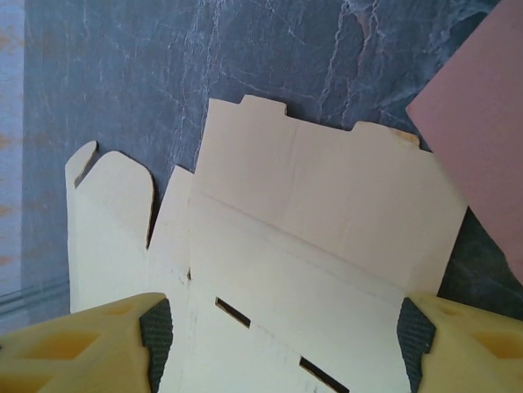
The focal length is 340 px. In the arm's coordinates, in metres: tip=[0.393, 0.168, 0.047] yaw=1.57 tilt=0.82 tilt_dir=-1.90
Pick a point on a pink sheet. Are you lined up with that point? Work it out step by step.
Pink sheet: pixel (500, 147)
Where the gripper would land if lowered straight down: (336, 279)
Gap right in the picture ~ 0.039 m
Gap up in the picture ~ 0.045 m
Picture right, in the arm's axes = (cos(yaw), sin(yaw)) = (cos(1.57), sin(1.57)) = (0.001, 1.000)
Picture up, in the arm's axes = (-sin(yaw), cos(yaw)) = (-1.000, 0.001)
Move = gap right * picture right + gap up * picture up = 0.039 * (0.001, 1.000) + 0.045 * (-1.000, 0.001) = (-0.045, 0.039) m
Target = tip + move = (0.393, 0.168) + (-0.045, 0.039) = (0.348, 0.207) m
Length of the move = sqrt((-0.045)**2 + 0.039**2) = 0.060 m
Lined up (within 0.02 m)? 0.060 >= 0.02, so no
